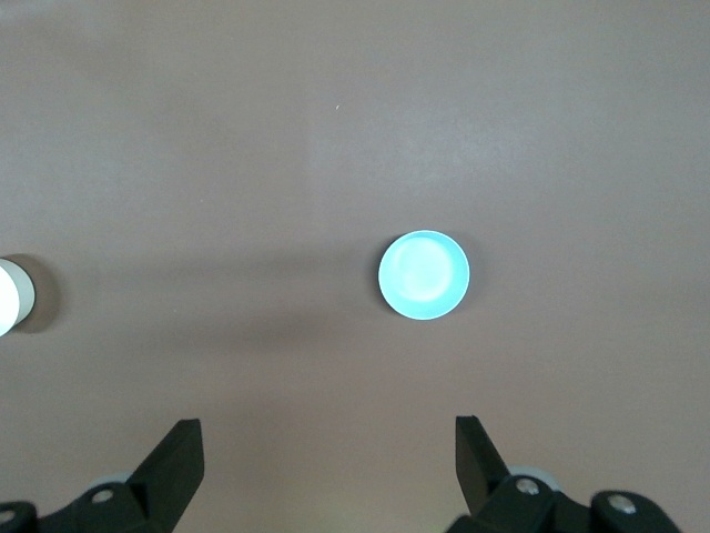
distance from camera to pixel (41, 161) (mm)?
600
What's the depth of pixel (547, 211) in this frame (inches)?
23.5
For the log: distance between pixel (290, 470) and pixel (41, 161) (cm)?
58.1
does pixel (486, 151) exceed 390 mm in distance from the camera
Yes.
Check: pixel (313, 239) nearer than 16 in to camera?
No.
